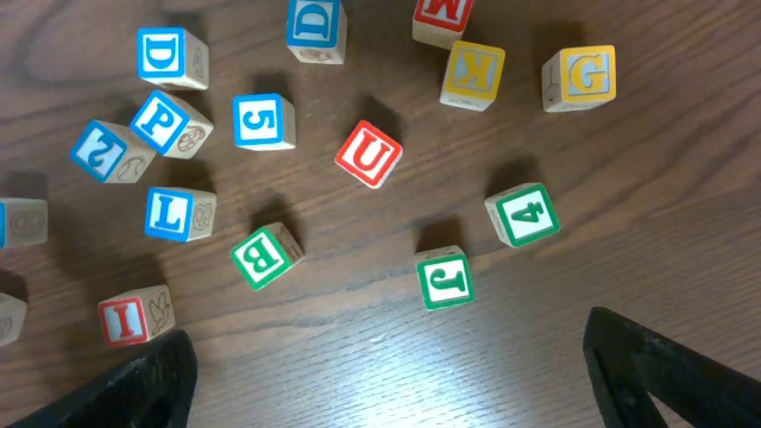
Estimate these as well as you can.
[request] Which should be considered closer to the gripper's fingertips, the red-lettered cube at 369,156 or the yellow-faced cube at 579,70?
[reply] The red-lettered cube
[request] Someone wants to drag the blue-lettered cube at 170,125 to the red-lettered cube at 369,156. Do they drag it right or left in the picture?
[reply] Right
